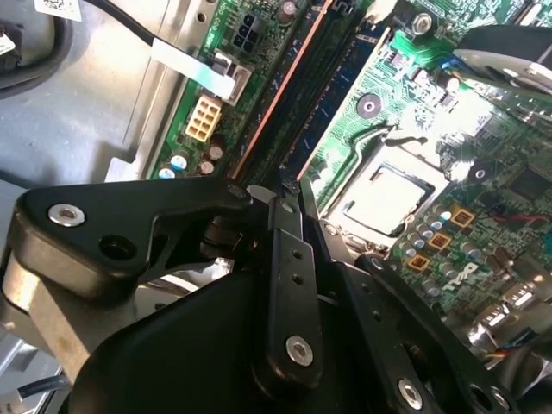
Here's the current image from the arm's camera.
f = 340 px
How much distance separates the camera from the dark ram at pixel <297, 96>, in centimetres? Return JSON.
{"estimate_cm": 15}

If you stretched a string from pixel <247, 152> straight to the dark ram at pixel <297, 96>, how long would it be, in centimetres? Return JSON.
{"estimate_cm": 3}

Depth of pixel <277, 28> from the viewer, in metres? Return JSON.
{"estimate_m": 0.14}

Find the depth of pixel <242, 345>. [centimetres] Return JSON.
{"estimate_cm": 7}

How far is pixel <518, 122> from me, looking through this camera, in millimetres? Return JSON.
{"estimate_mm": 169}

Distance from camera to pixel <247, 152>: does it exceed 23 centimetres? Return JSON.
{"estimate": false}

